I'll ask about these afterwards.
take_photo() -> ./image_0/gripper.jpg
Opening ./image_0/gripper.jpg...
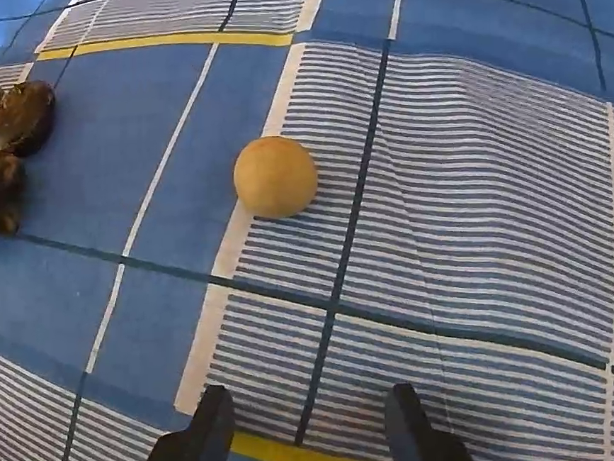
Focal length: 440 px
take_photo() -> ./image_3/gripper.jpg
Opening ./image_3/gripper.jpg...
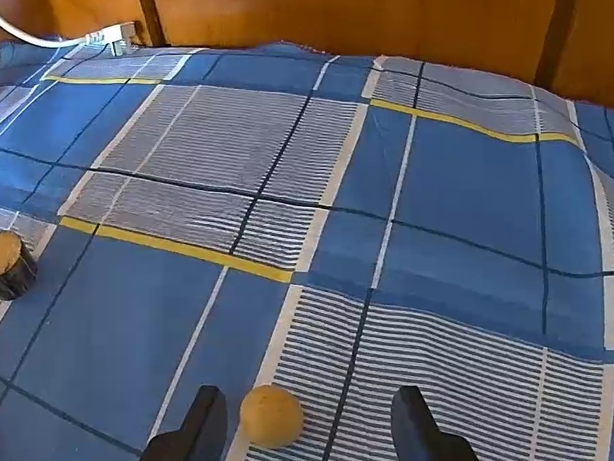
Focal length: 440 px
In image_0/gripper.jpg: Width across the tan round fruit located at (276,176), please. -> 2.7 centimetres
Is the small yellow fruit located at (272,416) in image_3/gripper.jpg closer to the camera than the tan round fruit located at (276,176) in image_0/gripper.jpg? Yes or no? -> No
